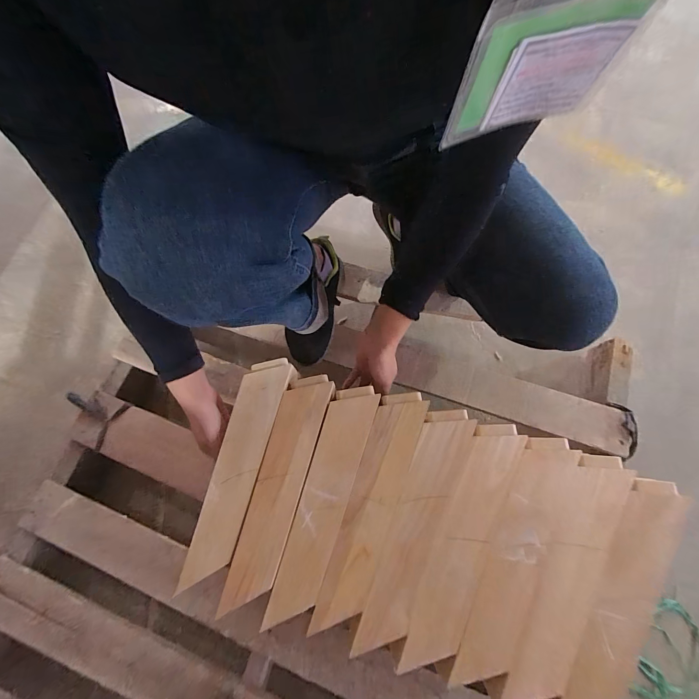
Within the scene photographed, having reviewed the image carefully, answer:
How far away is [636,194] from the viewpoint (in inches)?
34.00

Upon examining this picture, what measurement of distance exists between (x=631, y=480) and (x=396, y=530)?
295mm

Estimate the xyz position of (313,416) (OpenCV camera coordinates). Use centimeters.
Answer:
(-5.0, 9.2, 44.4)

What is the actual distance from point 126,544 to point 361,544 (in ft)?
1.355

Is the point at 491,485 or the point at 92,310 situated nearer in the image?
the point at 491,485

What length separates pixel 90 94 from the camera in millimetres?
253

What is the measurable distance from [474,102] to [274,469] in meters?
0.415

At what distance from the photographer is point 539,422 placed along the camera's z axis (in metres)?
0.558

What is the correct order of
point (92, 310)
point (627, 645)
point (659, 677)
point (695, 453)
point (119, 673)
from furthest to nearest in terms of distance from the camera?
1. point (92, 310)
2. point (695, 453)
3. point (659, 677)
4. point (119, 673)
5. point (627, 645)

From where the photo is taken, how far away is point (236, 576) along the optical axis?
15.14 inches

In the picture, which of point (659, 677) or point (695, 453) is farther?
point (695, 453)

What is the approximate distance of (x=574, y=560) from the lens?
375mm

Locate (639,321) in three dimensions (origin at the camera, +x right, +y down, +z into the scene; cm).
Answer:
(69.4, -6.6, 77.2)

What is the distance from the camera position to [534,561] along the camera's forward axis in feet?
1.235

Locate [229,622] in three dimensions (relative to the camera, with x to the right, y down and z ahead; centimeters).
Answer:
(-17.7, 40.0, 47.4)

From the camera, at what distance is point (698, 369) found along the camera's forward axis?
68.5 cm

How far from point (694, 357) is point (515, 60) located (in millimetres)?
864

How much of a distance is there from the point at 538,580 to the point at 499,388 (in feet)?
0.991

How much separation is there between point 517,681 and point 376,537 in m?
0.198

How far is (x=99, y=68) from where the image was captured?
0.249 m

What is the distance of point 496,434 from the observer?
422 mm

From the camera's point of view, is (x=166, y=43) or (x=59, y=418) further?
(x=59, y=418)

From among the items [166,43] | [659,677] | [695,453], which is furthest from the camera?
[695,453]
